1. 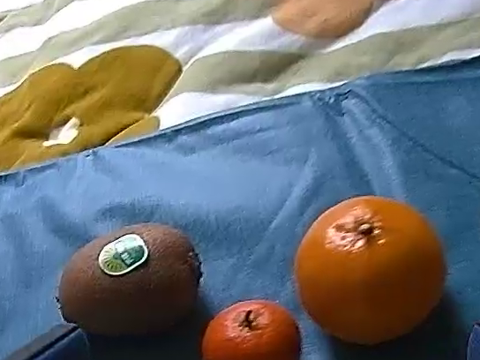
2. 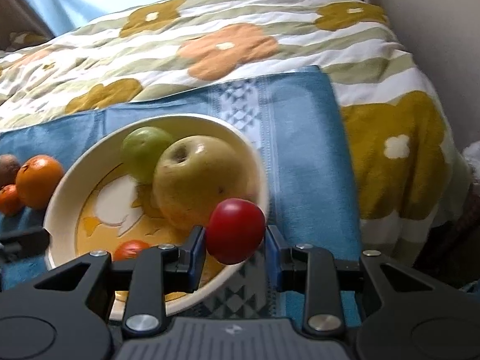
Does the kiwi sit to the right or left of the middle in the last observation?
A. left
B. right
A
